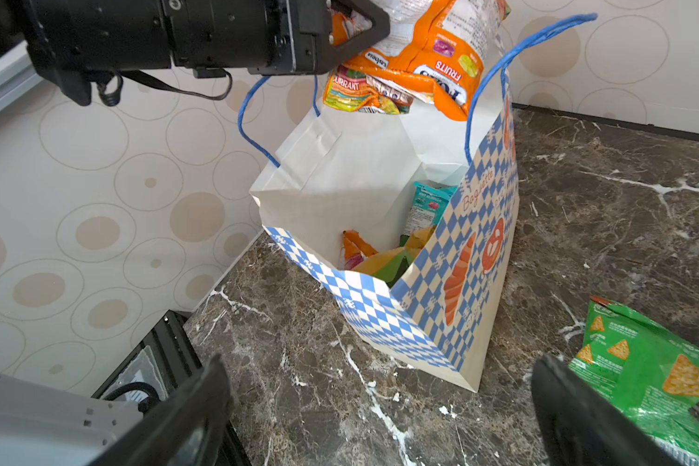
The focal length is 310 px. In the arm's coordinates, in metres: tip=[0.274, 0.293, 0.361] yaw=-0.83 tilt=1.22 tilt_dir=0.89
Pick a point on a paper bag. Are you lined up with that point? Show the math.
Paper bag: at (419, 322)
Where the gripper would land if lowered vertically: (501, 455)
Offset right in the image ≈ -0.017 m
Offset up in the image ≈ 0.057 m
Image right, in the arm's axes = (cos(yaw), sin(yaw)) = (cos(-0.83), sin(-0.83)) = (0.675, -0.738)
Image up, in the arm's axes = (-sin(yaw), cos(yaw)) = (0.738, 0.675)
Move = offset right · image right + offset up · image up = -0.017 · (0.675, -0.738) + 0.057 · (0.738, 0.675) = (0.031, 0.051) m
Target = tip + move = (0.274, 0.293) + (0.031, 0.051) = (0.305, 0.344) m
Distance to move = √(0.031² + 0.051²) = 0.060 m
Lined up (within 0.02 m)? 0.060 ≥ 0.02, so no
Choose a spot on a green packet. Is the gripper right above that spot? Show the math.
Green packet: at (652, 370)
Where the gripper would land if lowered vertically: (501, 455)
Offset right in the image ≈ 0.154 m
Offset up in the image ≈ 0.051 m
Image right, in the arm's axes = (cos(yaw), sin(yaw)) = (cos(-0.83), sin(-0.83)) = (0.675, -0.738)
Image up, in the arm's axes = (-sin(yaw), cos(yaw)) = (0.738, 0.675)
Move = offset right · image right + offset up · image up = 0.154 · (0.675, -0.738) + 0.051 · (0.738, 0.675) = (0.142, -0.079) m
Target = tip + move = (0.274, 0.293) + (0.142, -0.079) = (0.416, 0.214) m
Distance to move = √(0.142² + (-0.079)²) = 0.162 m
Lined up (within 0.02 m)? 0.162 ≥ 0.02, so no
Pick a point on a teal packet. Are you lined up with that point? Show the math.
Teal packet: at (430, 205)
Where the gripper would land if lowered vertically: (501, 455)
Offset right in the image ≈ -0.029 m
Offset up in the image ≈ 0.290 m
Image right, in the arm's axes = (cos(yaw), sin(yaw)) = (cos(-0.83), sin(-0.83)) = (0.675, -0.738)
Image up, in the arm's axes = (-sin(yaw), cos(yaw)) = (0.738, 0.675)
Move = offset right · image right + offset up · image up = -0.029 · (0.675, -0.738) + 0.290 · (0.738, 0.675) = (0.194, 0.217) m
Target = tip + move = (0.274, 0.293) + (0.194, 0.217) = (0.468, 0.510) m
Distance to move = √(0.194² + 0.217²) = 0.291 m
Lined up (within 0.02 m)? 0.291 ≥ 0.02, so no
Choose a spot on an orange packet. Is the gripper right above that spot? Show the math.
Orange packet: at (424, 17)
Where the gripper would land if lowered vertically: (501, 455)
Offset right in the image ≈ 0.036 m, after correcting for the viewing angle (in raw pixels, the point is left of the landing spot)
Offset up in the image ≈ 0.227 m
Image right, in the arm's axes = (cos(yaw), sin(yaw)) = (cos(-0.83), sin(-0.83)) = (0.675, -0.738)
Image up, in the arm's axes = (-sin(yaw), cos(yaw)) = (0.738, 0.675)
Move = offset right · image right + offset up · image up = 0.036 · (0.675, -0.738) + 0.227 · (0.738, 0.675) = (0.192, 0.127) m
Target = tip + move = (0.274, 0.293) + (0.192, 0.127) = (0.466, 0.420) m
Distance to move = √(0.192² + 0.127²) = 0.230 m
Lined up (within 0.02 m)? 0.230 ≥ 0.02, so no
